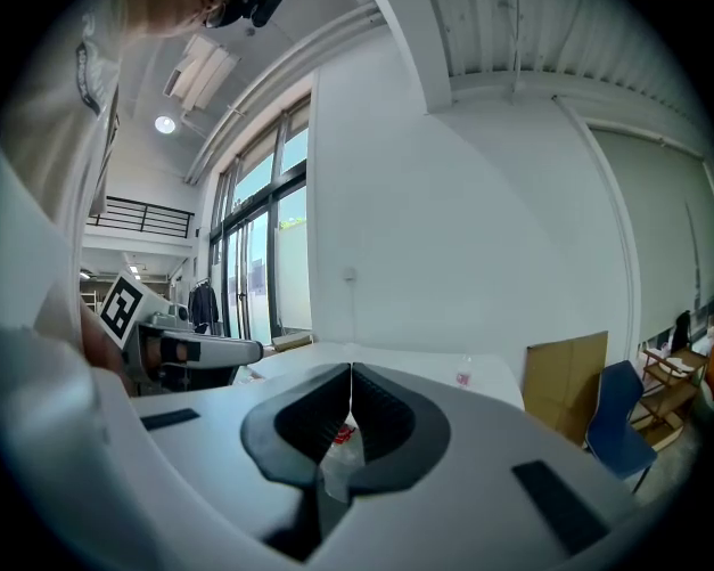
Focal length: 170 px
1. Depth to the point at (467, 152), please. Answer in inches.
Around 30.9 inches.
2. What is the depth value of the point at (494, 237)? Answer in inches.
Around 29.9 inches.
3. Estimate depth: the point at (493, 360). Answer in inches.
Around 23.2 inches.
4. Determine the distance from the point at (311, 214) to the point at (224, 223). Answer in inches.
Around 104.8 inches.
